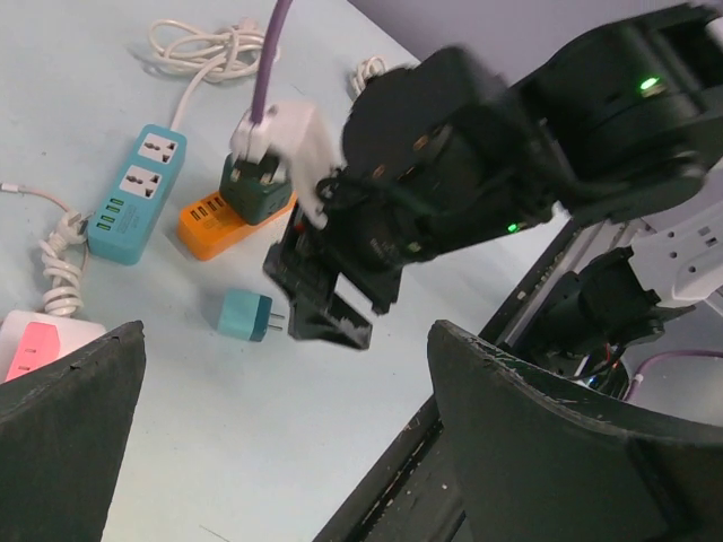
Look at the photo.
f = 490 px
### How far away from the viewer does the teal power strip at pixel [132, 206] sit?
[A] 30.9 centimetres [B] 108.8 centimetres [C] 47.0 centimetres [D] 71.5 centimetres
C

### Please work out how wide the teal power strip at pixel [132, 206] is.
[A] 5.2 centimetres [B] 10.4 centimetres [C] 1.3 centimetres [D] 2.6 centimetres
A

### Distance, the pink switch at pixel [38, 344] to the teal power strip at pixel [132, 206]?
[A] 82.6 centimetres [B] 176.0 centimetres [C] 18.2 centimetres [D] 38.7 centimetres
C

